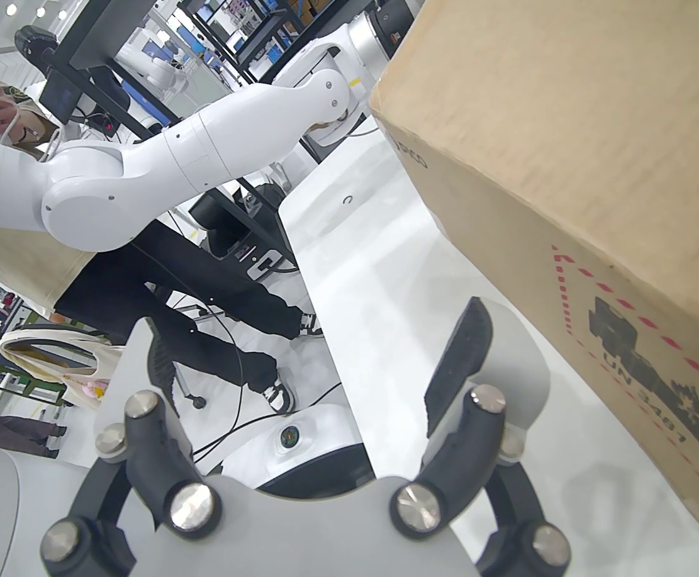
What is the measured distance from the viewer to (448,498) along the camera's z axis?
0.062m

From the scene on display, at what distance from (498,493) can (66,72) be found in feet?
2.626

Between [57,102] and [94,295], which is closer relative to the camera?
[94,295]

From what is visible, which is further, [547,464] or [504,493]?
[547,464]

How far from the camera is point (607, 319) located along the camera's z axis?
12.7 centimetres

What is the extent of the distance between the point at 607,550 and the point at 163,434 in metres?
0.253

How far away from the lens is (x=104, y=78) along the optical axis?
105.4cm

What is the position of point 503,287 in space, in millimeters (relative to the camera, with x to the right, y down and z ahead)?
(125, 3, 265)

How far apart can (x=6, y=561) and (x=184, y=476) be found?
0.966 feet

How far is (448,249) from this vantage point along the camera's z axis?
1.112 ft

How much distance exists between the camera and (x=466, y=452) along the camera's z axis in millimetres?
68

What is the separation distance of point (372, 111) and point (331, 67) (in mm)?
169

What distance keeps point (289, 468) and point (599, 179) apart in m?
0.680

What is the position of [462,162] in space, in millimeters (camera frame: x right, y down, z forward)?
(52, -57, 147)

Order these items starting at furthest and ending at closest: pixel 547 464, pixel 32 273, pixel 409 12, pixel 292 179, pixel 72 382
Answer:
pixel 292 179 > pixel 72 382 > pixel 32 273 > pixel 409 12 > pixel 547 464

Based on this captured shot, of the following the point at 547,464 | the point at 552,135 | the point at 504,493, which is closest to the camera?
the point at 504,493

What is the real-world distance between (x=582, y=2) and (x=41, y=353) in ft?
5.325

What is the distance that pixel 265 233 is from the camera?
814mm

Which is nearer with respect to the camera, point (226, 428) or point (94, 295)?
point (94, 295)

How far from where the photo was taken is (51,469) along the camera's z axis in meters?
0.256

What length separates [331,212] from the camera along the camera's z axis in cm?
49.1

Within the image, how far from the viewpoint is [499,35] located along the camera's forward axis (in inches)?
6.07

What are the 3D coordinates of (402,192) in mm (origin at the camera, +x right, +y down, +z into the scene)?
(68, -122, 424)
